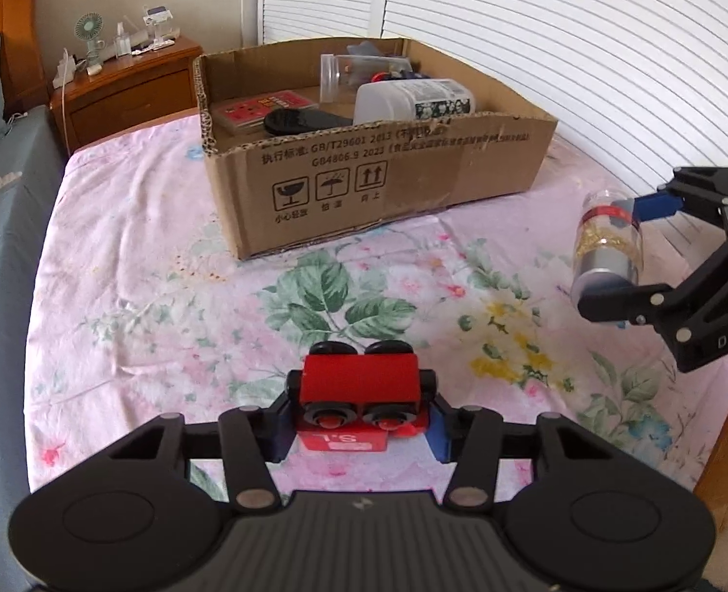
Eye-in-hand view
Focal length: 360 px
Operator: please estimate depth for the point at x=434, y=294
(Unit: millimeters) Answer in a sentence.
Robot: The point at x=434, y=294 has a depth from the camera of 210 millimeters.
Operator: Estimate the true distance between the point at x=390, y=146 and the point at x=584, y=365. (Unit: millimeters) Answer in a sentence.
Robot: Taking depth into account, the point at x=390, y=146 and the point at x=584, y=365 are 172 millimeters apart.
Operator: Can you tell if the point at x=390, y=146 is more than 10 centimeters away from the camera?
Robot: yes
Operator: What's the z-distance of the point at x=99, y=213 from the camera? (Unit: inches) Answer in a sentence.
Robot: The point at x=99, y=213 has a depth from the camera of 9.1 inches.
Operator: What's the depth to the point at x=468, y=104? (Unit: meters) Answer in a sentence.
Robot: The point at x=468, y=104 appears at a camera distance of 0.233 meters.
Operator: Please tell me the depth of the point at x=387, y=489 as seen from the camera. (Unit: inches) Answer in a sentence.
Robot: Measured from the camera, the point at x=387, y=489 is 5.6 inches away.
